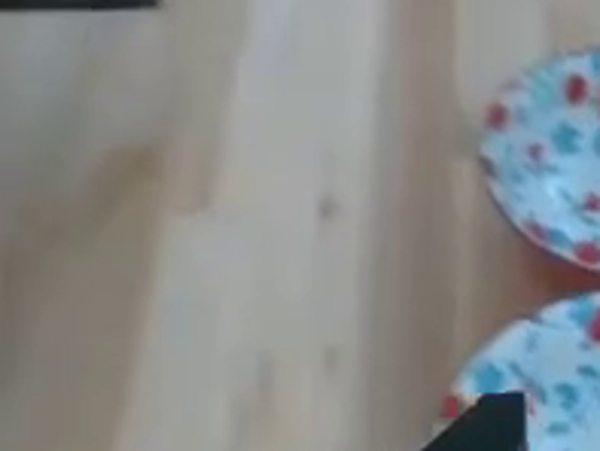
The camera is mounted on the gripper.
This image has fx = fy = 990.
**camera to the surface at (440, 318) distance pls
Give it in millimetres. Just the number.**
409

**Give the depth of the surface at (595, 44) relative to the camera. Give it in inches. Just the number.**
19.2

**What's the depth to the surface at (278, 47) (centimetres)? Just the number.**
52.0

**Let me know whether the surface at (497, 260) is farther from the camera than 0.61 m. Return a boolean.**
false

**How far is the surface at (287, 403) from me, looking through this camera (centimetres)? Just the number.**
39.7

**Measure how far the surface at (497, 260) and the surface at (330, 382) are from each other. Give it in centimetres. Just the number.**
8.9

